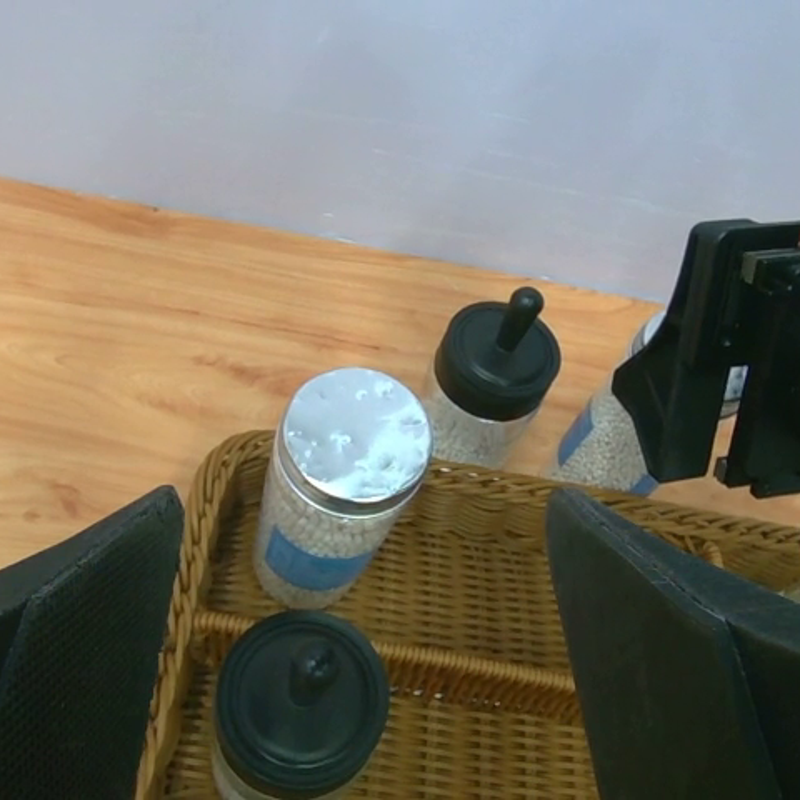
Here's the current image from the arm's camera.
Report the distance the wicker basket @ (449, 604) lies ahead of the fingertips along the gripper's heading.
0.091 meters

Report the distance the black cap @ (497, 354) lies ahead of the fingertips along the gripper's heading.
0.174 meters

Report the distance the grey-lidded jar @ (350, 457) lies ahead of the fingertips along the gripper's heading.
0.071 meters

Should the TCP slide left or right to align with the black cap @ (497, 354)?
right

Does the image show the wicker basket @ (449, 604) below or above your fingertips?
below

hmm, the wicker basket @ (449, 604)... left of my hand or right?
right

